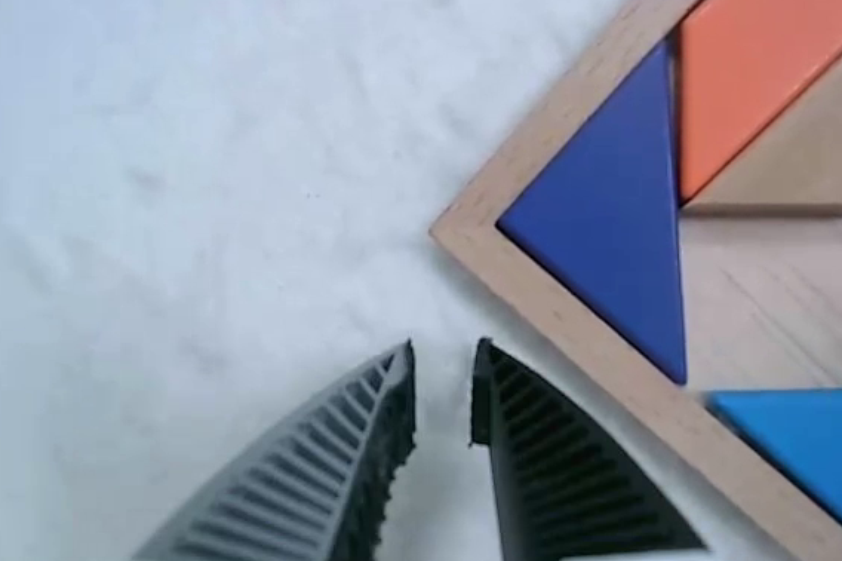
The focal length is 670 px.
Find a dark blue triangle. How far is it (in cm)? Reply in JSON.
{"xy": [615, 210], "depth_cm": 12.8}
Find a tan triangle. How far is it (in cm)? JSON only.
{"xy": [793, 165], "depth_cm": 12.3}
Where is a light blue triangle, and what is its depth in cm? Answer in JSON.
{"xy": [838, 456], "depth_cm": 12.1}
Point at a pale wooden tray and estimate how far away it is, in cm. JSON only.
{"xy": [571, 322], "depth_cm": 12.9}
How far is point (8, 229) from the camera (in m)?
0.158
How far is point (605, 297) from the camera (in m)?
0.128
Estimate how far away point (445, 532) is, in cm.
13.8
